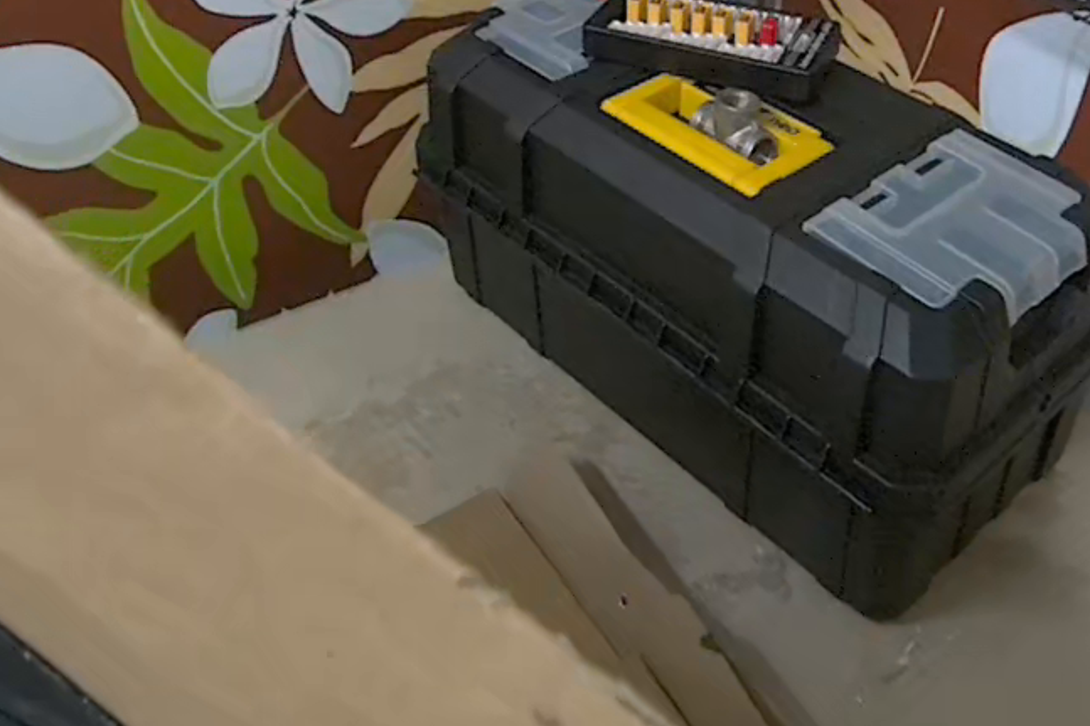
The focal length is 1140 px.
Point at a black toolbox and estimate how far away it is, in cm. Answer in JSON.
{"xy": [856, 319], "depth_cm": 51.5}
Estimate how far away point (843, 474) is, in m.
0.544
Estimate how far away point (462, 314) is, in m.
0.785
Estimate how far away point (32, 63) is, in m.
0.655
